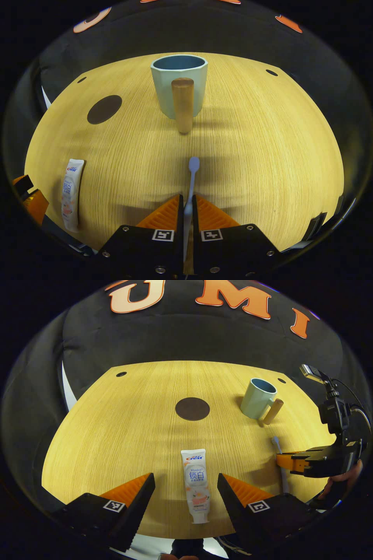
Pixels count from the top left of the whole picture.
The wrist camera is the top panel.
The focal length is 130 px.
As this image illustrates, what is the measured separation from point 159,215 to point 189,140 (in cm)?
12.0

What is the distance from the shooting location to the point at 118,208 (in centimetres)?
12.5

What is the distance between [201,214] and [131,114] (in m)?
0.206

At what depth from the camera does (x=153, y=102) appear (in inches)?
8.73

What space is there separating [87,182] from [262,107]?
364mm

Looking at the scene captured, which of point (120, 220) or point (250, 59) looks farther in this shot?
point (250, 59)

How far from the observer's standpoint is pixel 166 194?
0.459 feet

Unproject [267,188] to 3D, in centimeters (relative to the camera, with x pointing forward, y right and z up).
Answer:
(13.8, 11.7, -7.8)

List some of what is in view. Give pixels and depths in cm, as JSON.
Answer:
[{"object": "pale blue plastic toothbrush", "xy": [190, 182], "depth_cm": 14.4}, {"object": "light blue cup", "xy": [179, 84], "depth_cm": 10.7}]

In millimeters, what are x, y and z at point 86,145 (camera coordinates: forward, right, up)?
(173, -185, -11)

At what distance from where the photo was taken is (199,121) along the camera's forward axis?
19.7 cm

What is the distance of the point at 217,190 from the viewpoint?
141 mm

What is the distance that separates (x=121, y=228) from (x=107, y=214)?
99 mm

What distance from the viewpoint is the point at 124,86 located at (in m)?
0.261

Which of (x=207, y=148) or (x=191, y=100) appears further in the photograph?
(x=207, y=148)

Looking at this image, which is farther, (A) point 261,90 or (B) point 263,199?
(A) point 261,90

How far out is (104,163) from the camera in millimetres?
158

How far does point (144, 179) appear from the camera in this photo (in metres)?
0.149
